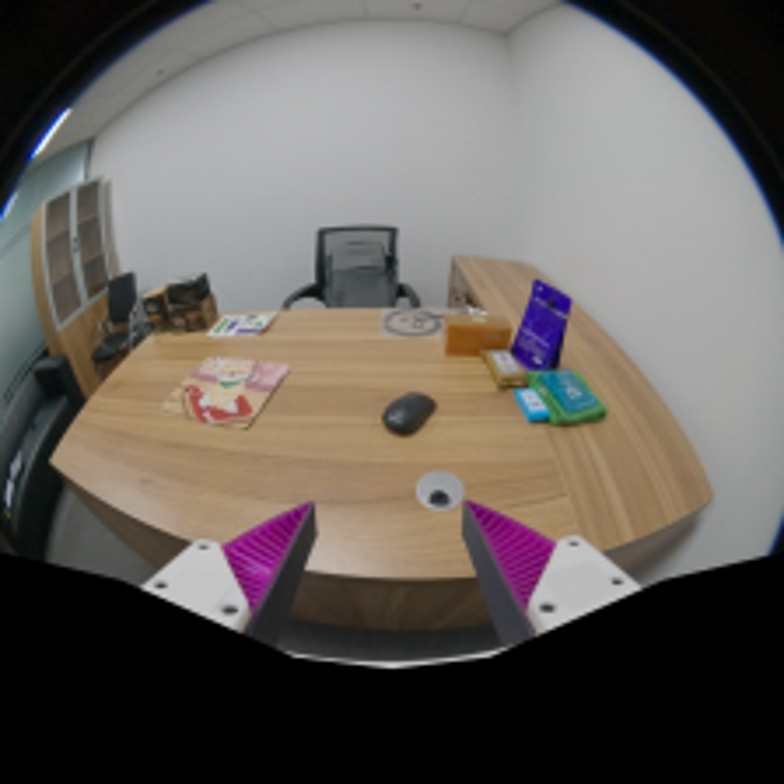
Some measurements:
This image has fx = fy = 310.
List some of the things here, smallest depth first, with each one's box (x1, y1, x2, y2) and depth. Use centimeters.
1. black computer mouse: [382, 392, 438, 434]; 50.2 cm
2. small blue packet: [514, 388, 550, 424]; 53.0 cm
3. small blue packet: [539, 371, 598, 413]; 56.1 cm
4. green plastic packet: [528, 371, 606, 427]; 57.8 cm
5. pink illustrated booklet: [164, 357, 287, 430]; 58.5 cm
6. purple package: [511, 280, 570, 371]; 60.8 cm
7. small yellow packet: [483, 350, 528, 388]; 60.9 cm
8. brown cardboard box: [444, 315, 511, 357]; 67.3 cm
9. brown cardboard box: [168, 294, 217, 332]; 77.9 cm
10. green and white booklet: [206, 312, 276, 336]; 83.5 cm
11. black office chair: [284, 224, 420, 308]; 137.6 cm

